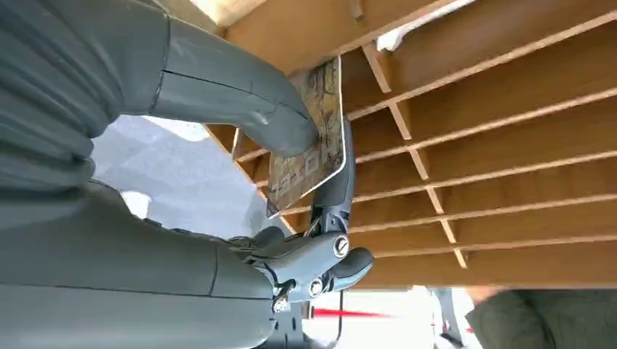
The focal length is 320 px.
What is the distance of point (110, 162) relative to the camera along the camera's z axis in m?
2.172

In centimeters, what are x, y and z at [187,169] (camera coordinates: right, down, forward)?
(-84.2, -4.8, 217.1)

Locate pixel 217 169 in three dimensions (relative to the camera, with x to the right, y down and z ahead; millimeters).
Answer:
(-629, -53, 2154)

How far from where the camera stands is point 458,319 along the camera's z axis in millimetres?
3040

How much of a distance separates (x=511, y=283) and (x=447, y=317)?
11.395 feet

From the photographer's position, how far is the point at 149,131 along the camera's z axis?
172.5 centimetres

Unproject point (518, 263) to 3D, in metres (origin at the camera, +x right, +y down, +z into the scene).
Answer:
(0.139, 0.058, 0.208)

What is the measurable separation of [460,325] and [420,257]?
11.109 ft

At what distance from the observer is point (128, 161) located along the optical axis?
2.113 meters

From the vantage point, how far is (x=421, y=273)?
241 mm

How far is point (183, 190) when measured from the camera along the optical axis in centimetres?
255.5

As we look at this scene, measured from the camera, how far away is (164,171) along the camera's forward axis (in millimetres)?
2235

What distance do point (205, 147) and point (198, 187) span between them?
0.703 m

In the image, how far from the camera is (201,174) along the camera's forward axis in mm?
2247

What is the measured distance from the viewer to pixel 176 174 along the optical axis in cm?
225.5
